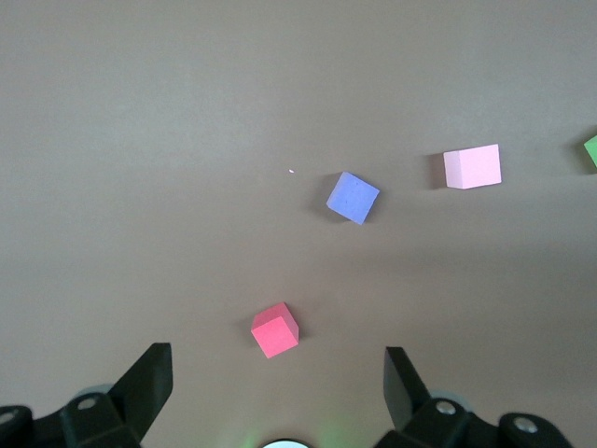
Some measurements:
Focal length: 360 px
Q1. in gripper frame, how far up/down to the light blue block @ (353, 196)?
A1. In the end effector's frame, the vertical correction needed to align with the light blue block @ (353, 196) is 3.0in up.

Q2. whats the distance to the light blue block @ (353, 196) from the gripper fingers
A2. Measured at the fingertips, my distance to the light blue block @ (353, 196) is 16.6in.

